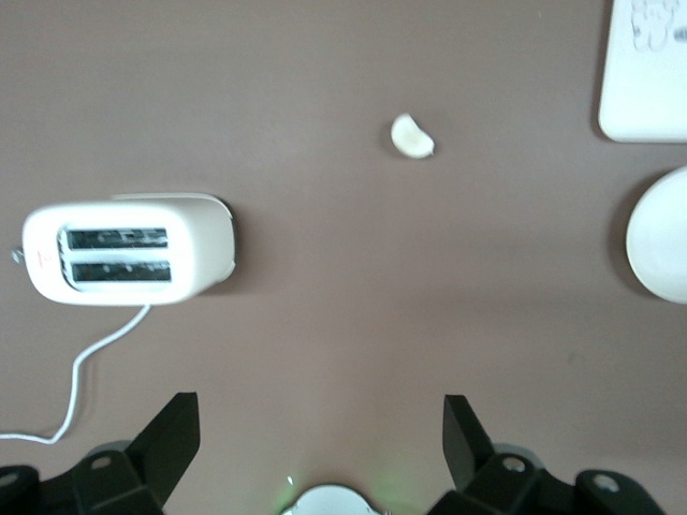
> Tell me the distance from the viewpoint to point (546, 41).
575 mm
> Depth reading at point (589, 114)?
590 mm
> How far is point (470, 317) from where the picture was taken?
656 mm
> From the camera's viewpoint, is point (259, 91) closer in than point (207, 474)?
yep
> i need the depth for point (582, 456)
690 mm
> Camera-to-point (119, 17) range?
602 mm
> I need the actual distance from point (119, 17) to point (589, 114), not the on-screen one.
695 mm
